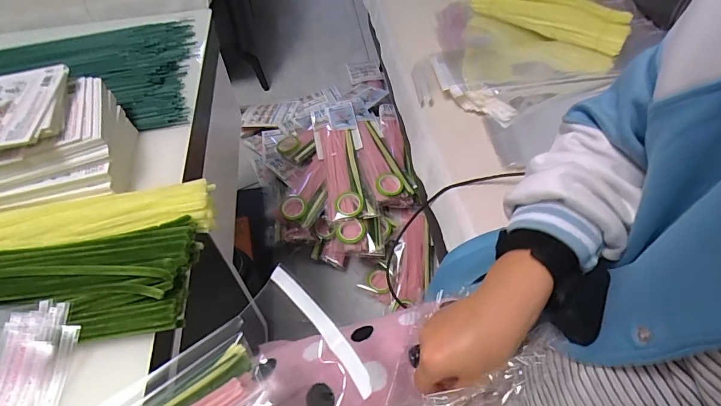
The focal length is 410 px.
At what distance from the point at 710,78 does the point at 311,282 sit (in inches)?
33.00

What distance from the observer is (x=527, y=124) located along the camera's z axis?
68.5cm

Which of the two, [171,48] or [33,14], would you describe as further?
[33,14]

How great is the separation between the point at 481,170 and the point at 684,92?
0.393 meters

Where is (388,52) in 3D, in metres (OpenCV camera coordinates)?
(0.070, -0.371, 1.016)

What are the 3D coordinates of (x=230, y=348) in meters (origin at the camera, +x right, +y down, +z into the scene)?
(-0.098, 0.110, 0.310)

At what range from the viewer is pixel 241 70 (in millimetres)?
1346

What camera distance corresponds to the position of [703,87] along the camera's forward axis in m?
0.247

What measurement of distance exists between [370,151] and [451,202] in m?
0.345

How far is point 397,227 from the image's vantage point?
36.06 inches

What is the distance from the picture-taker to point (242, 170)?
1165mm

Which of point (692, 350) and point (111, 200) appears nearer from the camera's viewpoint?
point (692, 350)

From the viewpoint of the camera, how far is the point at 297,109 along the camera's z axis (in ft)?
4.020

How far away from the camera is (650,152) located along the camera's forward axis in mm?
297

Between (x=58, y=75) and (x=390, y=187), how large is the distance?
0.619m

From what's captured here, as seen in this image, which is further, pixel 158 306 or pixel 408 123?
pixel 408 123

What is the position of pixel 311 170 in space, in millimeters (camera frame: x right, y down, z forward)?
(-119, -78, 987)

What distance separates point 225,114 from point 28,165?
2.821 feet

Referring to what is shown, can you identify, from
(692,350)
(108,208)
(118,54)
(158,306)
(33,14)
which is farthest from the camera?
(33,14)

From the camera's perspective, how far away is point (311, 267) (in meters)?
0.974

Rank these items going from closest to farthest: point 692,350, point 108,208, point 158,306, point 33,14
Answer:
point 692,350, point 158,306, point 108,208, point 33,14

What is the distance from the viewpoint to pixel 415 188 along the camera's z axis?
923 millimetres
